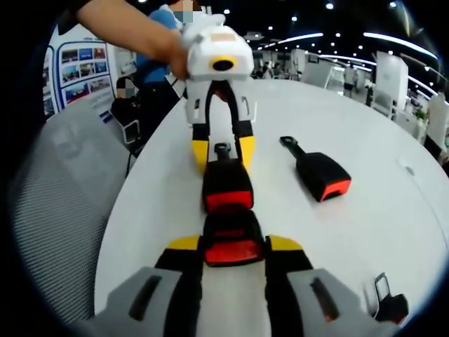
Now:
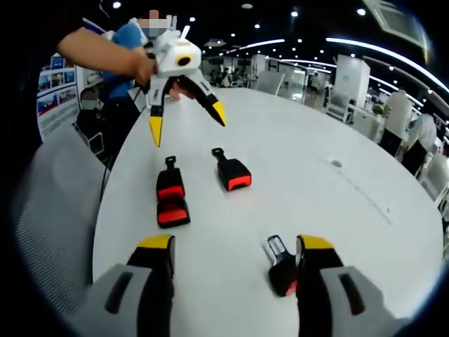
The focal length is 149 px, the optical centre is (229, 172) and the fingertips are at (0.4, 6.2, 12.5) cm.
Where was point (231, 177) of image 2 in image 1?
[326, 181]
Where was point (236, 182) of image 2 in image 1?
[332, 188]
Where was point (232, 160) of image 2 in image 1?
[315, 154]
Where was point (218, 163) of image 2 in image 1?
[296, 157]
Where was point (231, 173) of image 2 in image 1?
[325, 175]
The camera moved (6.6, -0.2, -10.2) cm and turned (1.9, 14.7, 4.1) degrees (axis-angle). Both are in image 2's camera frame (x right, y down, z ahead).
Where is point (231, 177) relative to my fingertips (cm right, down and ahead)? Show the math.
Same point in image 1: (326, 181)
Lens distortion: too large to triangulate
Depth by eye: about 25.8 cm
Right of the camera: about 0.2 cm
Down from the camera: about 0.9 cm
From the fingertips = (right, down, depth) - fingertips = (0.2, 0.9, 25.8) - (0.4, 6.2, 12.5) = (-0.2, -5.3, 13.3) cm
Would closing now pinch that exact spot? no
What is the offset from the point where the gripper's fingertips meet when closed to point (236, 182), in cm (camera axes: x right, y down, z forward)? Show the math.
Same point in image 1: (332, 188)
Lens distortion: too large to triangulate
Depth by eye: about 26.2 cm
Right of the camera = (x - centre x) * depth / focal length = (236 - 229) * 26.2 / 149 = 1.2 cm
Down from the camera = (y - centre y) * depth / focal length = (182 - 172) * 26.2 / 149 = 1.8 cm
From the fingertips = (right, down, depth) - fingertips = (1.2, 1.8, 26.2) - (0.4, 6.2, 12.5) = (0.8, -4.4, 13.7) cm
Would closing now pinch that exact spot? no
